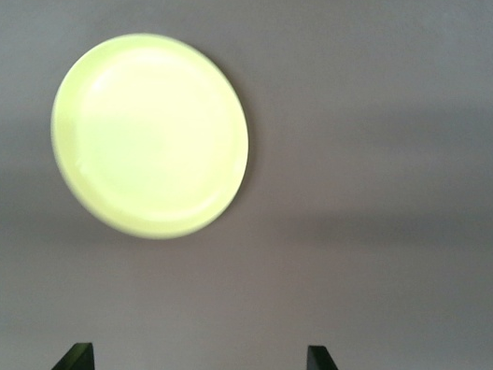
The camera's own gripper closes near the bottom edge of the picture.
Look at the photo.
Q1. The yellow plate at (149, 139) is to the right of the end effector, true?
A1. No.

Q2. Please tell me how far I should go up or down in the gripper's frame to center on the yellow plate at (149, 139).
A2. 117 millimeters up.

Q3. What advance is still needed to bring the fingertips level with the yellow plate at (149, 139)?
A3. Approx. 196 millimeters.

